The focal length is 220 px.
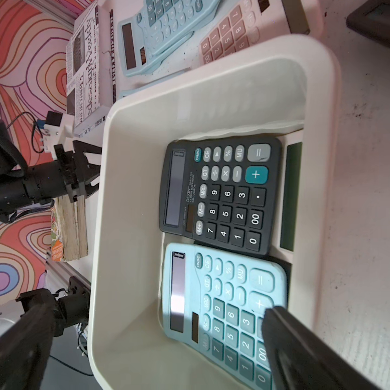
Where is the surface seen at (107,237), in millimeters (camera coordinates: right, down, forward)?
(-103, 47, 245)

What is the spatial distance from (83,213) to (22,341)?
0.523m

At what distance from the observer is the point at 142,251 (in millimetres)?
287

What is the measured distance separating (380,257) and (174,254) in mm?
205

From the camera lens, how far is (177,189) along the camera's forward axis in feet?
0.971

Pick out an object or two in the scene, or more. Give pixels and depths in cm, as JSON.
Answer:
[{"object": "storage box", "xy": [329, 169], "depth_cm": 12.0}]

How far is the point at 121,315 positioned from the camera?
26.5cm

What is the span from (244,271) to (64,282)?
59.7cm

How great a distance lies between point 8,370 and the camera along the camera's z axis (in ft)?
0.203

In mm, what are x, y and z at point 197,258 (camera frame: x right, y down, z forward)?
(1, 73, 272)

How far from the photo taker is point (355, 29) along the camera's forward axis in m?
0.208

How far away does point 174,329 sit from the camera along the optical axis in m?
0.285

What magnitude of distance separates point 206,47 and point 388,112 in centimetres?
22.7

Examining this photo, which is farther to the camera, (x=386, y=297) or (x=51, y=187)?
(x=51, y=187)

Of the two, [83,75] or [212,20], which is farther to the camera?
[83,75]

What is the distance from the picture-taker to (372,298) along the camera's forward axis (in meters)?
0.225

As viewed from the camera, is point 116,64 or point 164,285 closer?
point 164,285

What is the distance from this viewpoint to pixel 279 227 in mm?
233
